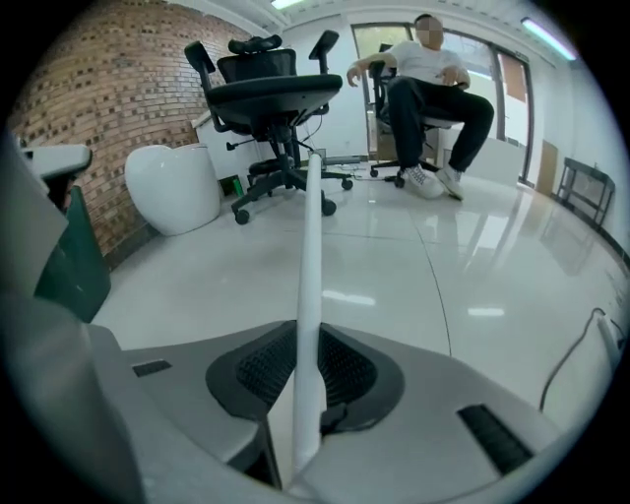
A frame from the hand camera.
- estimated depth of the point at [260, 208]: 80.1 cm
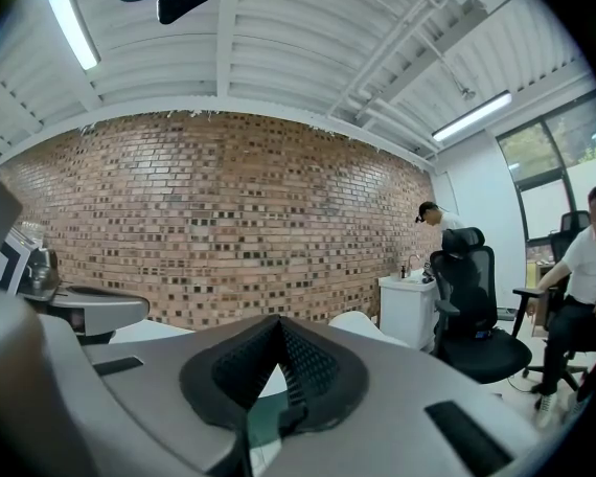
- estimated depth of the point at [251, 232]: 117.0 cm
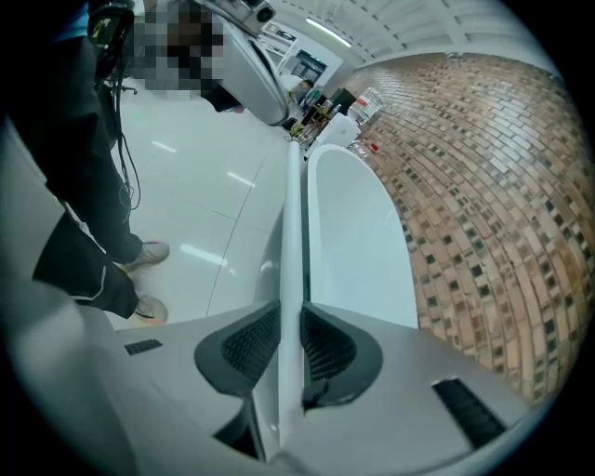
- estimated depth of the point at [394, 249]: 65.6 cm
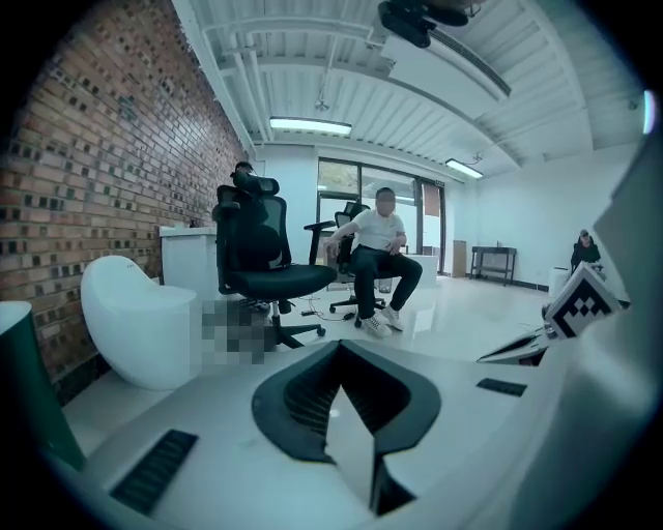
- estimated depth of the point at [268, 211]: 108.6 cm
